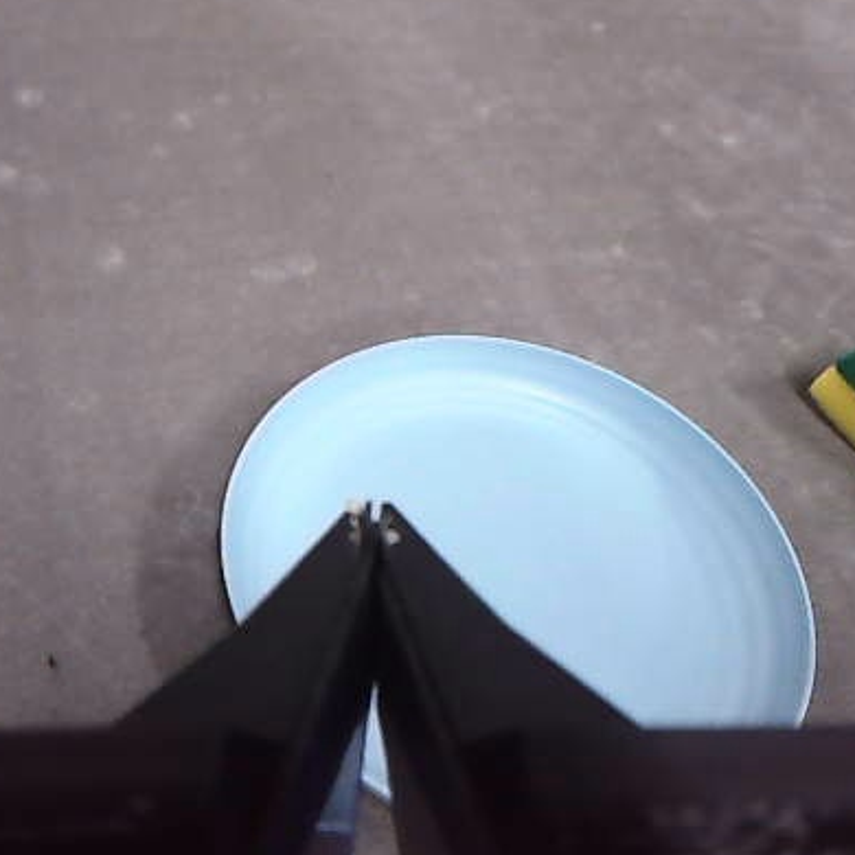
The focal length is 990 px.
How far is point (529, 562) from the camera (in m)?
0.364
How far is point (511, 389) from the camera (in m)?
0.419
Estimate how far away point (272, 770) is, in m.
0.070
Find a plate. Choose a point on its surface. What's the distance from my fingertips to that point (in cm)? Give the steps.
Where the fingertips would meet: at (371, 538), depth ≈ 13.3 cm
Plate: at (645, 566), depth ≈ 37.0 cm
Ahead = object depth - fingertip depth = 37.0 - 13.3 = 23.7 cm
Right of the fingertips ≈ 10.1 cm
Down from the fingertips ≈ 5.8 cm
Total distance = sqrt(ahead^2 + right^2 + down^2) = sqrt(23.7^2 + 10.1^2 + 5.8^2) = 26.4 cm
